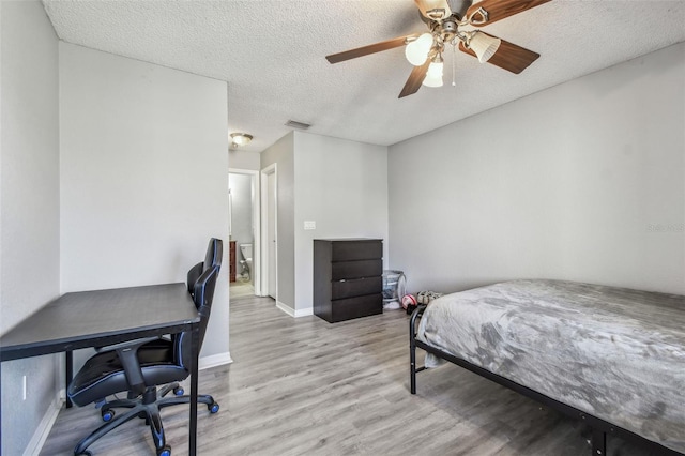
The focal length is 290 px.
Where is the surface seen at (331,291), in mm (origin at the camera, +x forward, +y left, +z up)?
(3703, 142, -803)

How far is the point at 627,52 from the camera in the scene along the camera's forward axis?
2.24 metres

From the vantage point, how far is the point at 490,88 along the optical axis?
2.81 m

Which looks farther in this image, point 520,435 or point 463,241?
point 463,241

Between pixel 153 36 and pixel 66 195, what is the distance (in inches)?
50.3

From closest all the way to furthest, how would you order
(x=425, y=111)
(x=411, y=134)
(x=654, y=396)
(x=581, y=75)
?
(x=654, y=396)
(x=581, y=75)
(x=425, y=111)
(x=411, y=134)

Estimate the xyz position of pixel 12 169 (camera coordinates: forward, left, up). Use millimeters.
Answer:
(1430, 1607, 284)

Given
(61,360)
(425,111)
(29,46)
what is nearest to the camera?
(29,46)

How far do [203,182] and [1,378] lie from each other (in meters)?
1.69

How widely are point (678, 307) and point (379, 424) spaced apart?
6.34 ft

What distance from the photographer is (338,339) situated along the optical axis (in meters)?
3.17

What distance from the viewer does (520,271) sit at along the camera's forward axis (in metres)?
3.06

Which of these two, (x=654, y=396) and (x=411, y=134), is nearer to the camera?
(x=654, y=396)

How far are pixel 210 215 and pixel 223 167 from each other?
0.45 m

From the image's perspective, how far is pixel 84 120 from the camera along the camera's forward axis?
216 cm

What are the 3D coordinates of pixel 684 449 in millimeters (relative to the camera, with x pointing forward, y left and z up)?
(1121, -1305, -844)

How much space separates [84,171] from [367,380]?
266cm

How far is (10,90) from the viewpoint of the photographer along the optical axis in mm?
1422

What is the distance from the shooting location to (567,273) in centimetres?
271

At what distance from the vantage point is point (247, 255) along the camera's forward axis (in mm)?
7020

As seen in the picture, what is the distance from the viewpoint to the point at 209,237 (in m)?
2.60

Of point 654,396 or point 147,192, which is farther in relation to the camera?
point 147,192

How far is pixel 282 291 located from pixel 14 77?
350cm
